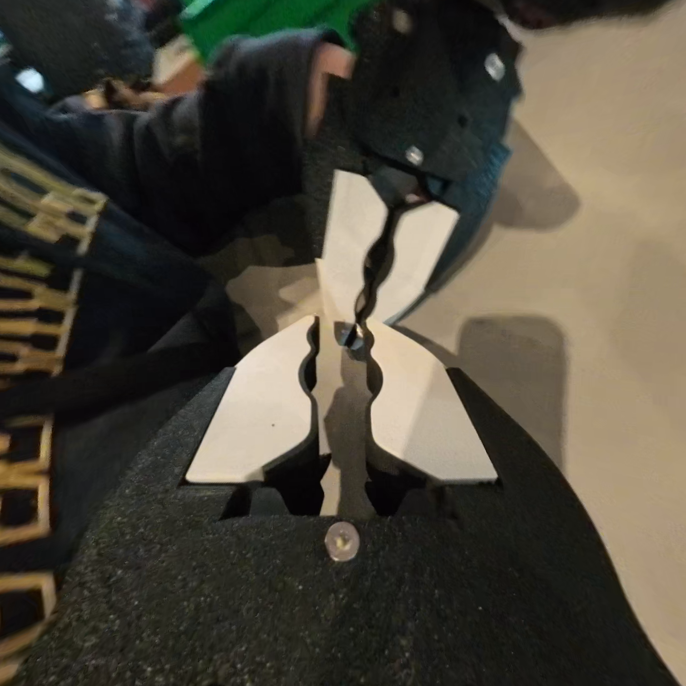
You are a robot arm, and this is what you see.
Depth estimate for the point at column 420, row 72, please. Roughly is fine. 11 centimetres or so.
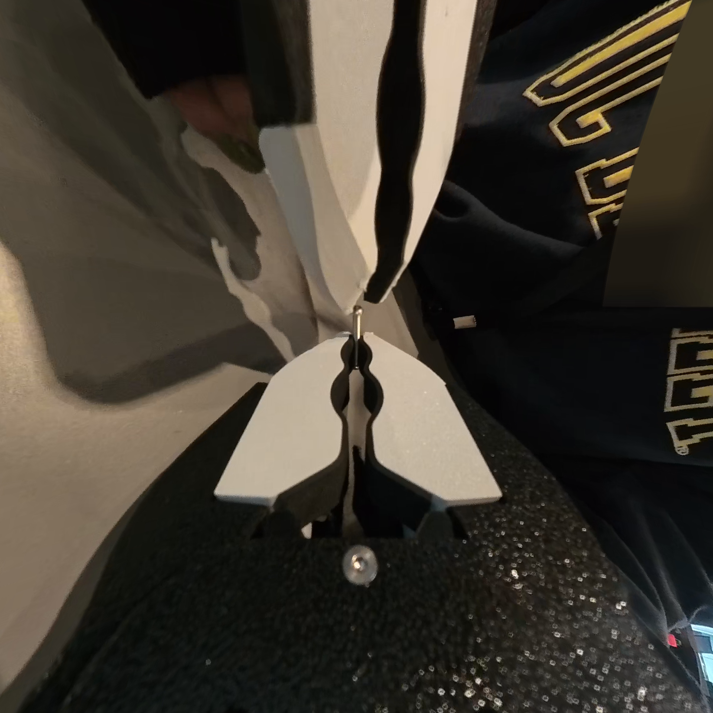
Depth estimate for the point at column 497, row 270, please. Roughly is fine. 18 centimetres or so.
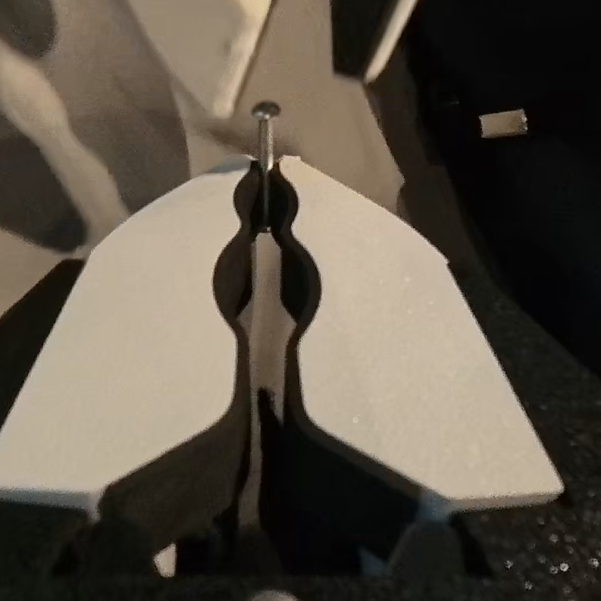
Depth estimate for the point at column 18, row 207, please. Roughly is fine. 11 centimetres or so.
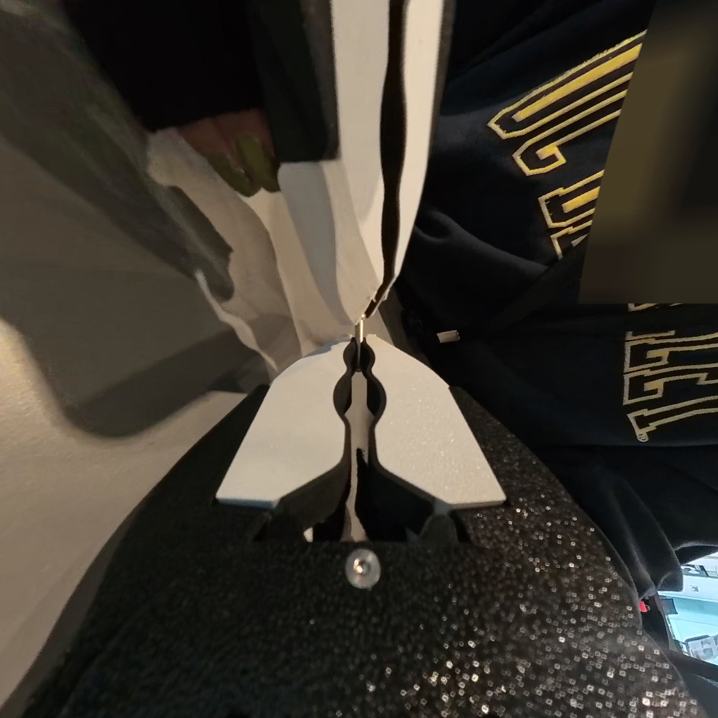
Depth estimate for the point at column 35, row 203, please. Roughly is fine. 8 centimetres or so.
